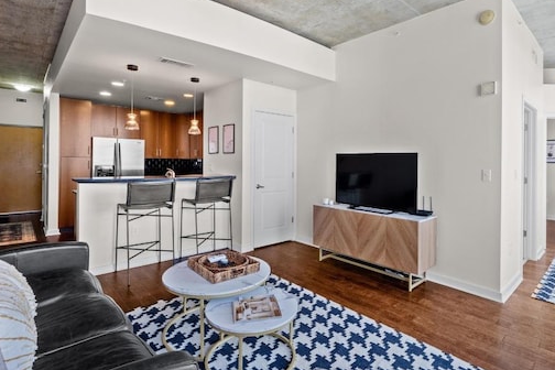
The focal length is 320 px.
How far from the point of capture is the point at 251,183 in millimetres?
4695

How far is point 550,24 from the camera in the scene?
3506 millimetres

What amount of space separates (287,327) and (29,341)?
5.45ft

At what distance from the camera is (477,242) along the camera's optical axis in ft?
10.1

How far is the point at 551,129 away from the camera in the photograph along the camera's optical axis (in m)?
6.37

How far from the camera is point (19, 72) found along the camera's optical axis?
6.06 m

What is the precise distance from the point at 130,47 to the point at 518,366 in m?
4.12

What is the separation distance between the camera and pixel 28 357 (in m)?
1.29

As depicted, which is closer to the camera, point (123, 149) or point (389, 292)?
point (389, 292)

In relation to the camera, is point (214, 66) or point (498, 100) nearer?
point (498, 100)

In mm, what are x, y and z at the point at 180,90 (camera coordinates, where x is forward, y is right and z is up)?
(5412, -1603, 1575)

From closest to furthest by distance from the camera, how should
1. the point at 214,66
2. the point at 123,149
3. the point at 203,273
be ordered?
1. the point at 203,273
2. the point at 214,66
3. the point at 123,149

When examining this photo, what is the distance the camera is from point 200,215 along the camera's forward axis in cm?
457

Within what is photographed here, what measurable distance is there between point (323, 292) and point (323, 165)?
2.02 m

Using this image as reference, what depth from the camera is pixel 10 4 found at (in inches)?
137

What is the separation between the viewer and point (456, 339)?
235cm

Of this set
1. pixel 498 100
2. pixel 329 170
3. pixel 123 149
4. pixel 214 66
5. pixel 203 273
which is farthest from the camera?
pixel 123 149

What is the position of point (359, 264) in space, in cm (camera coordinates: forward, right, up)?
(385, 99, -95)

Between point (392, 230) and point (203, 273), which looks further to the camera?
point (392, 230)

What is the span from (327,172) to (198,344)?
2932 mm

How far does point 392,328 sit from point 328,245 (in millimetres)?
1589

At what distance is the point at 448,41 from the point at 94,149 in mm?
6221

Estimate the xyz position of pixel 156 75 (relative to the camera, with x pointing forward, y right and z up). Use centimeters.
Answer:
(444, -163, 150)
